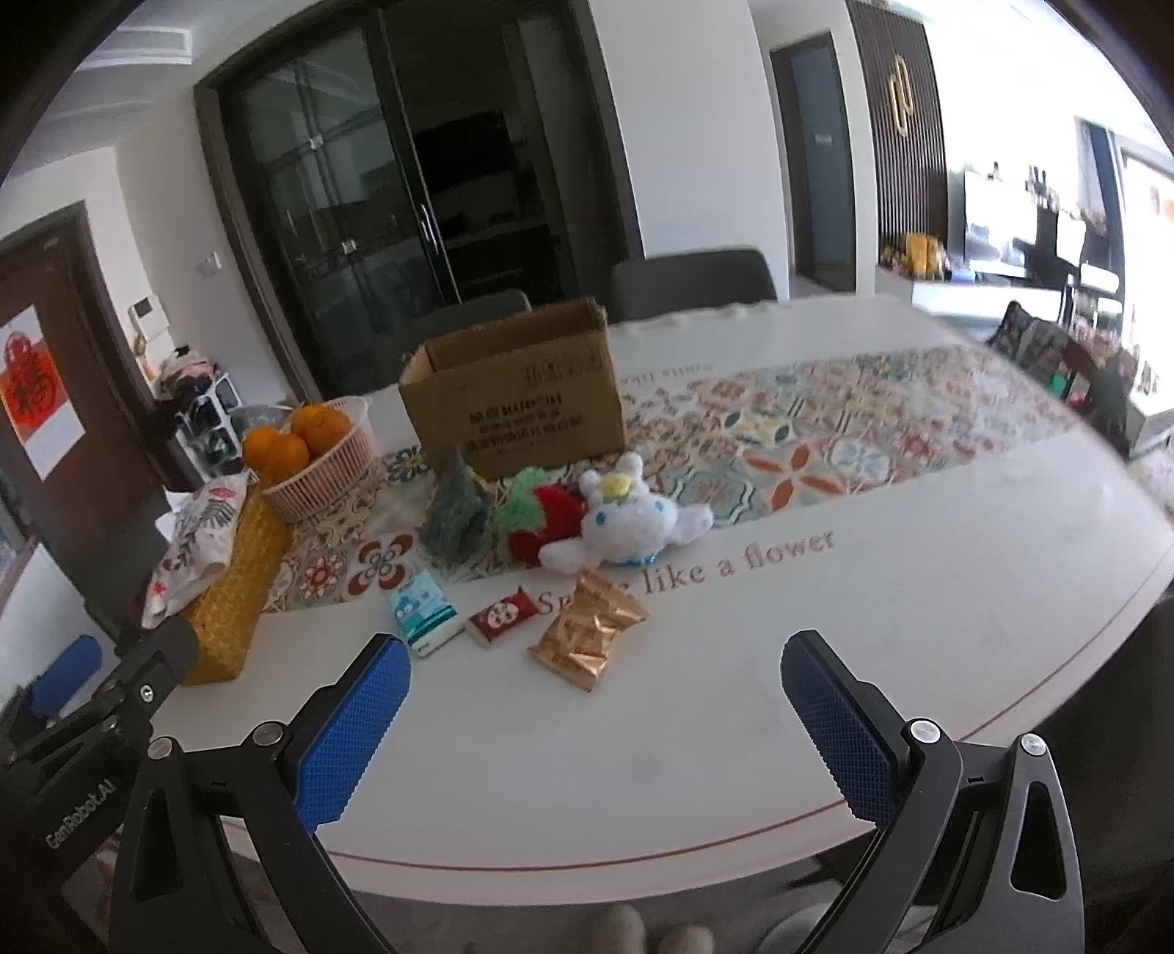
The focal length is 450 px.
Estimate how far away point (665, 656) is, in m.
0.33
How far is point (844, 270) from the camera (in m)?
2.69
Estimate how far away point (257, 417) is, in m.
1.54
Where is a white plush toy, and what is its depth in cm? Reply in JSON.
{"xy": [629, 521], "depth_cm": 37.3}
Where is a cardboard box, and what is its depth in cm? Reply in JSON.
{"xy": [519, 392], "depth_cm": 46.4}
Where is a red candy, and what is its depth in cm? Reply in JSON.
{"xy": [511, 610], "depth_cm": 37.0}
